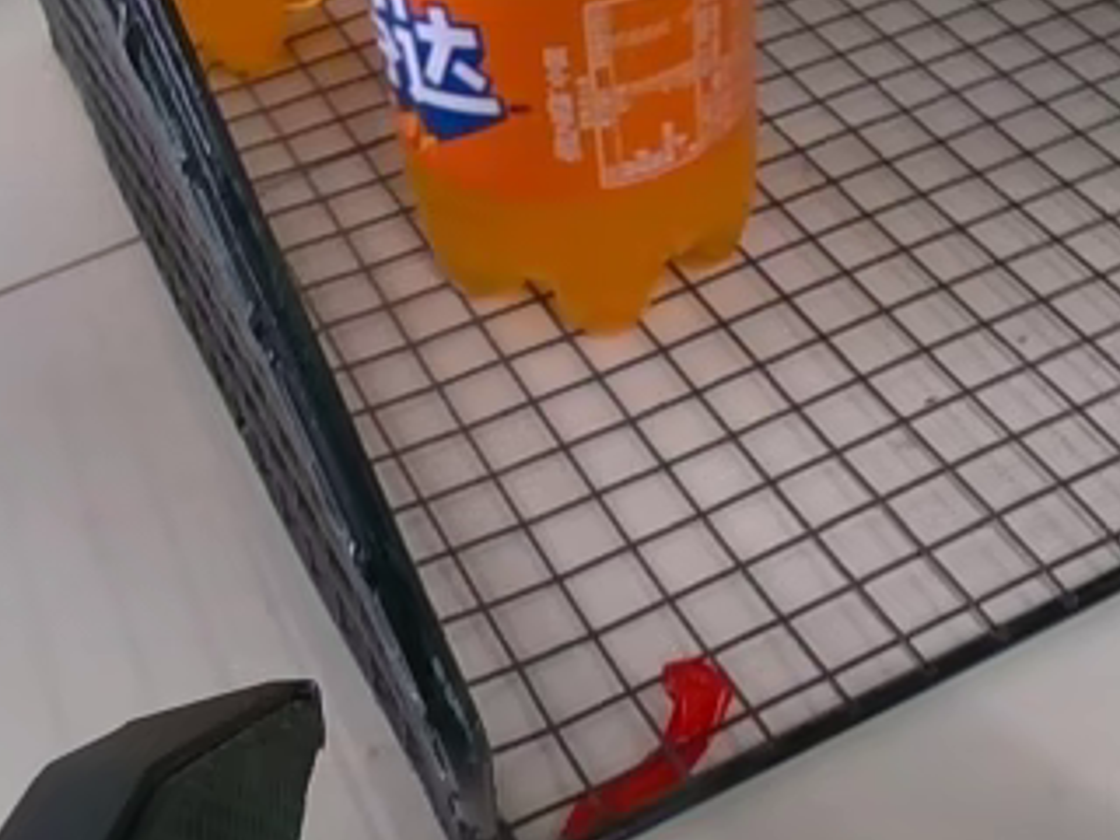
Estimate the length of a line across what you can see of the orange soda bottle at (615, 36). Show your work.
Physical size ≈ 5.9 cm
Edge pixels: (376, 36), (754, 36)
Size in the image = 754 − 376 = 378 px
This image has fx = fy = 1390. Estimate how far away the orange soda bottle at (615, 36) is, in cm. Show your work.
Depth = focal length × physical size ÷ size in the image = 1390 × 5.9 ÷ 378 = 21.7 cm
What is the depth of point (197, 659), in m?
0.210
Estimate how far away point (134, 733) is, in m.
0.087
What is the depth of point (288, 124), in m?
0.295
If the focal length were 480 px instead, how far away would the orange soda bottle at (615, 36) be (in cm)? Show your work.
Depth = focal length × physical size ÷ size in the image = 480 × 5.9 ÷ 378 = 7.5 cm
